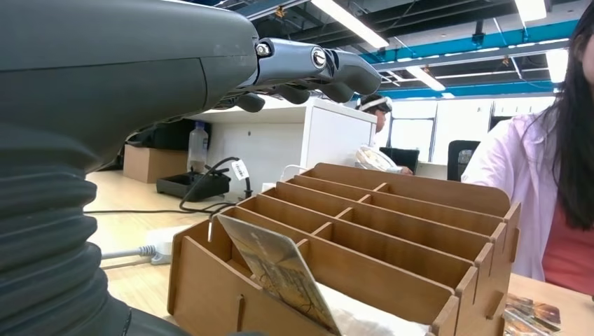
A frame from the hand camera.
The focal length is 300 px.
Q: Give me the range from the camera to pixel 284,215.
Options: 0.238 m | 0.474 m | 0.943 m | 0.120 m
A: 0.238 m
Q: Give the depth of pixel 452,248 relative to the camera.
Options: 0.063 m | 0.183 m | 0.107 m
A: 0.183 m
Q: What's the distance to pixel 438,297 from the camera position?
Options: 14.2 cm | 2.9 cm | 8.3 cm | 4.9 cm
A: 14.2 cm
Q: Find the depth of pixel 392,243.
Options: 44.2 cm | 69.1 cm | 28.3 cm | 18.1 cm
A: 18.1 cm
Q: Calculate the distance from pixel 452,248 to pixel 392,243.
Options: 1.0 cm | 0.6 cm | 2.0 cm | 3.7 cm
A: 3.7 cm
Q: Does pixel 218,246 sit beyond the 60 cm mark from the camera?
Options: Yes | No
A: No
